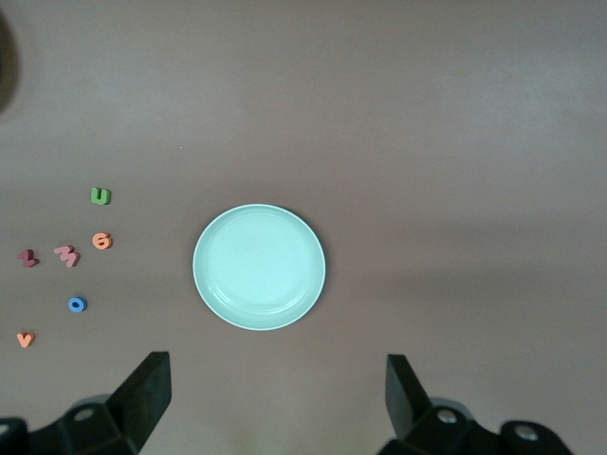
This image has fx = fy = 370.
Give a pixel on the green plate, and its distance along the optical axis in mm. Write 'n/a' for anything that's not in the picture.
(x=259, y=265), 571 millimetres

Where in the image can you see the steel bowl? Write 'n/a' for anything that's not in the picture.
n/a

